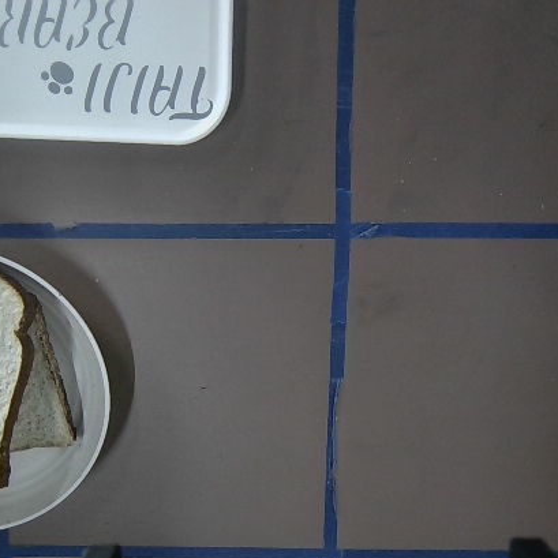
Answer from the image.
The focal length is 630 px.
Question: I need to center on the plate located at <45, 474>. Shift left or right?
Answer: left

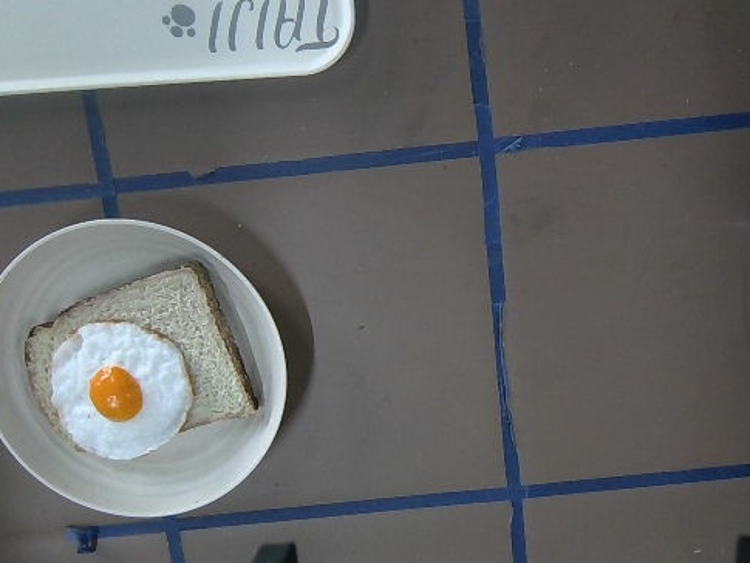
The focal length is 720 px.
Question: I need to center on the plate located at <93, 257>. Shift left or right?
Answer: left

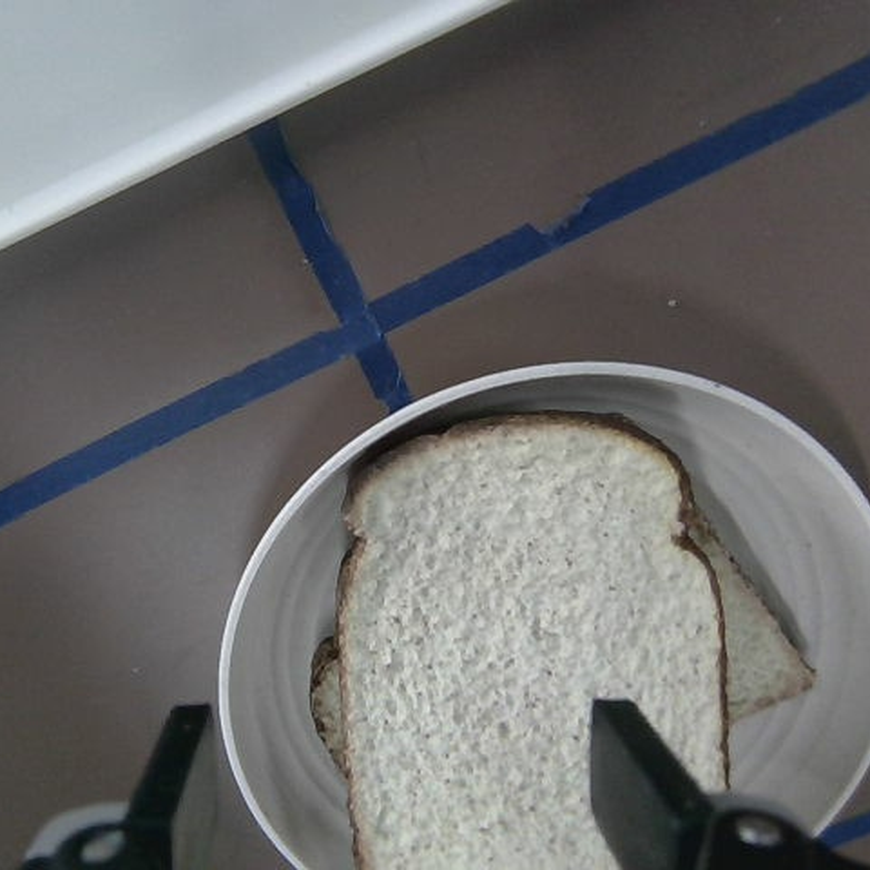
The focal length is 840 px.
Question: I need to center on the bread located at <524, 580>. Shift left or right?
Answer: right

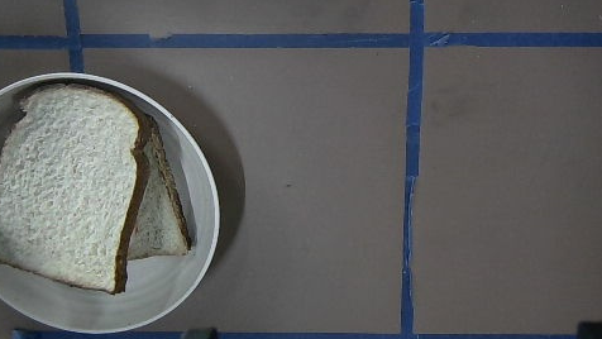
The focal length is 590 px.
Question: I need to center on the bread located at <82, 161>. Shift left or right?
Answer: left

